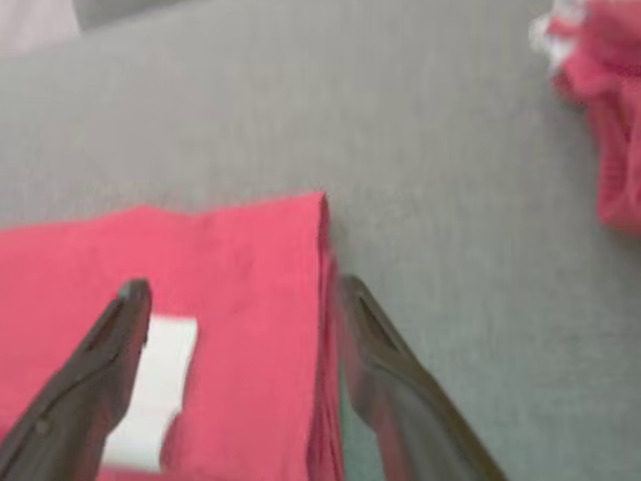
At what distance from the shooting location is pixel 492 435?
6.43 inches

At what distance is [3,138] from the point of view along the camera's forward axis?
11.12 inches

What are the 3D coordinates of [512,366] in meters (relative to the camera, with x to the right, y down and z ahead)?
(0.066, 0.044, 0.172)

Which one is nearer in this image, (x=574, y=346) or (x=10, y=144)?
(x=574, y=346)

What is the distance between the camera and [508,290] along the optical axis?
184 millimetres

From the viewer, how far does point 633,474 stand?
155 mm

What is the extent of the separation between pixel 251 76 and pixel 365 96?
69mm

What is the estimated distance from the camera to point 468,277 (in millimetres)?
188

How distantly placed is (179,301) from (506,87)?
0.585 ft

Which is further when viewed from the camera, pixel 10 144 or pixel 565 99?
pixel 10 144

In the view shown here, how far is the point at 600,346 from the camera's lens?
0.564ft

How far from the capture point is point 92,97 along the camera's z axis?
28.5 centimetres

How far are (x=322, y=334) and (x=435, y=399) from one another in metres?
0.087

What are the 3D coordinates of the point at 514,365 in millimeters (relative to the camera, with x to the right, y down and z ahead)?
(67, 44, 172)

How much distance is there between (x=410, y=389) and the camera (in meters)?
0.080

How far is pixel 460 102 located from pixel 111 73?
22.4cm

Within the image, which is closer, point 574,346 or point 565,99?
point 574,346

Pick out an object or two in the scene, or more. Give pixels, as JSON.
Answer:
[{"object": "hem", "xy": [321, 329]}]
